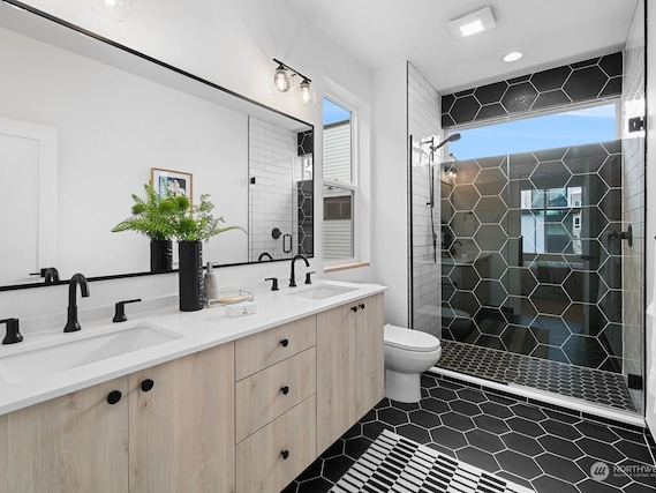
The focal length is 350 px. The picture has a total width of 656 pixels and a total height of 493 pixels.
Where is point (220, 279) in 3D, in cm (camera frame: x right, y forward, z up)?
(-57, 181, -18)

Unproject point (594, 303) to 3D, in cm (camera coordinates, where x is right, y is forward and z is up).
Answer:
(213, 289, -45)

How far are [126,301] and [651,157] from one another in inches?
107

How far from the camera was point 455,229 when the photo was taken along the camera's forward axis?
3402 millimetres

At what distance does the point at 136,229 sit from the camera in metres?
1.38

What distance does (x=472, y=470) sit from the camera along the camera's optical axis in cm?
175

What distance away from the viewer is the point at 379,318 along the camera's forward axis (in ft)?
7.18

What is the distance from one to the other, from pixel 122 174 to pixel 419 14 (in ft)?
7.14

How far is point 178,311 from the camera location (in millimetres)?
1473

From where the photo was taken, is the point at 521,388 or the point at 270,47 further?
the point at 521,388

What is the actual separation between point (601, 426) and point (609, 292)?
43.3 inches

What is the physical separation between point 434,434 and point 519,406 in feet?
2.50

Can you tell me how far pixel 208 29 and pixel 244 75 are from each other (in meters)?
0.28

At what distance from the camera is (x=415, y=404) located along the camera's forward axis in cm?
241

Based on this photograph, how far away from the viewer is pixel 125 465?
89cm

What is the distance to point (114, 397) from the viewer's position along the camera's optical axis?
0.86 m

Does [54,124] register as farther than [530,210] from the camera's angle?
No

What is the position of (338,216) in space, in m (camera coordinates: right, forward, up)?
(0.08, 2.86, 0.25)

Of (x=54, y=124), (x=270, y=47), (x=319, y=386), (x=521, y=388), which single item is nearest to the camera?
(x=54, y=124)

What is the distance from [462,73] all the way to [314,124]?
1.69 m

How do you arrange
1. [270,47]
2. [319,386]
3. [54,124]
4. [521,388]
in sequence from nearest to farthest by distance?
[54,124], [319,386], [270,47], [521,388]

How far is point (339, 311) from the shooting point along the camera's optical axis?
179 cm

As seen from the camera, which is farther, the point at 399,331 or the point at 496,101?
the point at 496,101
